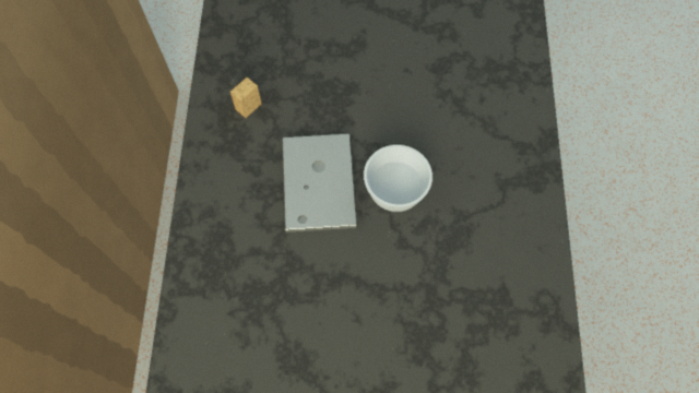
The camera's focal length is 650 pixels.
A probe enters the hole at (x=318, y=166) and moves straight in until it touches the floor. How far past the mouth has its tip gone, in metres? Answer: 0.008 m
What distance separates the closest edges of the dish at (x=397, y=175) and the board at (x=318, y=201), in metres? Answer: 0.019 m
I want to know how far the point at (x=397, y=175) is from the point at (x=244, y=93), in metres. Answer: 0.242 m
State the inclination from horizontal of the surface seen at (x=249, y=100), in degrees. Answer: 89 deg
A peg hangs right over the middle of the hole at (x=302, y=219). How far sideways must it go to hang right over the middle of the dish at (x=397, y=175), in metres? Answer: 0.139 m
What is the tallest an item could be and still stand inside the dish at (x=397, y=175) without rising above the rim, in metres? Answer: 0.032 m
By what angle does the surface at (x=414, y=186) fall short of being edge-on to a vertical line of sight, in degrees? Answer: 90 deg
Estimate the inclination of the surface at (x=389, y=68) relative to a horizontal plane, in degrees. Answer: 0 deg
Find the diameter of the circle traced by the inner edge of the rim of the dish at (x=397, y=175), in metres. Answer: 0.085 m
